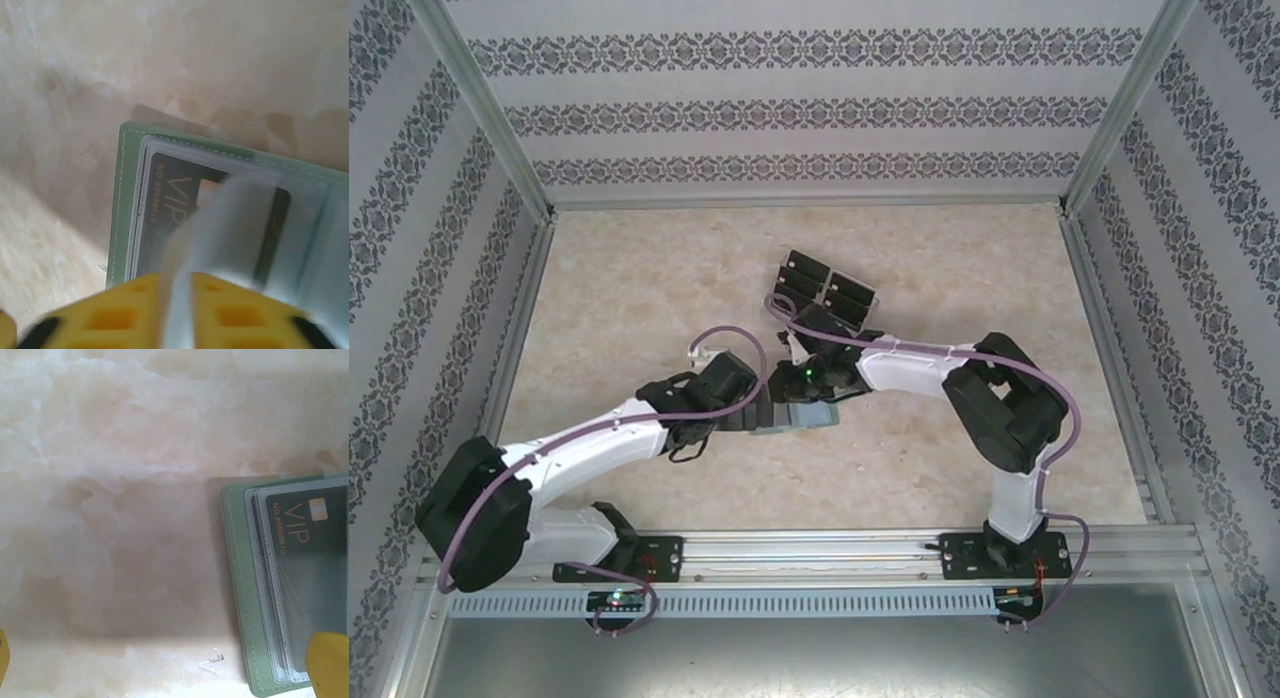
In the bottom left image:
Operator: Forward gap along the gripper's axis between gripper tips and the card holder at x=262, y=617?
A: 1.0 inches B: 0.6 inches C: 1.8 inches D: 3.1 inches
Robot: C
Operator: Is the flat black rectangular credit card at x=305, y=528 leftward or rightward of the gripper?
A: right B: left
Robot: A
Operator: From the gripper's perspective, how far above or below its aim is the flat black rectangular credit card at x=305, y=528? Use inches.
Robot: up: 0.4 inches
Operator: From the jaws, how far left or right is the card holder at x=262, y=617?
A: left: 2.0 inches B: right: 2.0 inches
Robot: B
